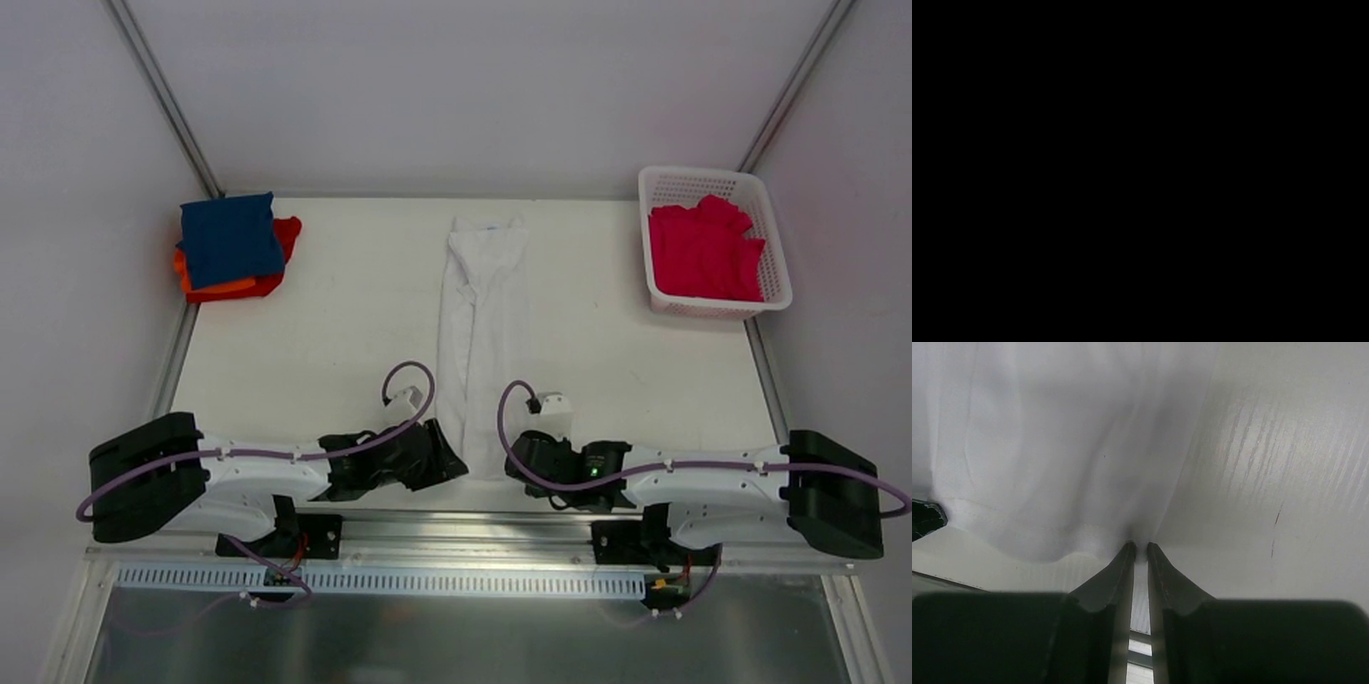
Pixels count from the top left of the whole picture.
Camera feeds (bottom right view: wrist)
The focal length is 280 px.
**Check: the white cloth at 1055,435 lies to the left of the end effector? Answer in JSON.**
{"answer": true}

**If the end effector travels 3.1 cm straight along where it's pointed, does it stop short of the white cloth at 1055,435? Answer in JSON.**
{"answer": true}

